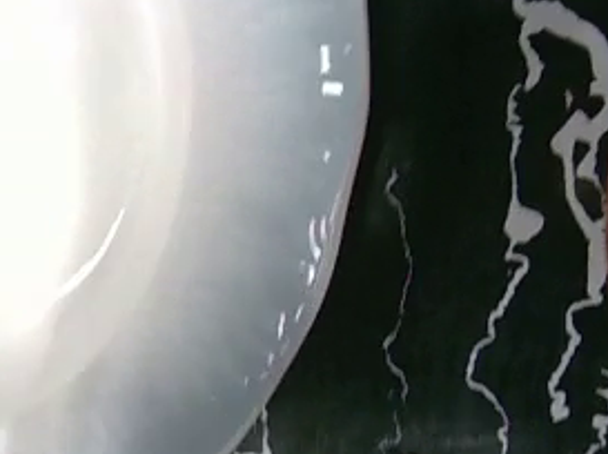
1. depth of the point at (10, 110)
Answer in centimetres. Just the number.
18.3
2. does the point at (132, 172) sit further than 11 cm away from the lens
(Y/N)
Y
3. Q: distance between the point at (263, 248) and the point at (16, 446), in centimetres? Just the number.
6.8
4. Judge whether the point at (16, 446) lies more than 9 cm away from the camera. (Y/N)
Y
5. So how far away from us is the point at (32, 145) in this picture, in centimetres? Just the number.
18.2
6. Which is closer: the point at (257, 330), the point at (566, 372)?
point at (257, 330)
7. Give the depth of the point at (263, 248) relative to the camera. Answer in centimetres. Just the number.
15.3
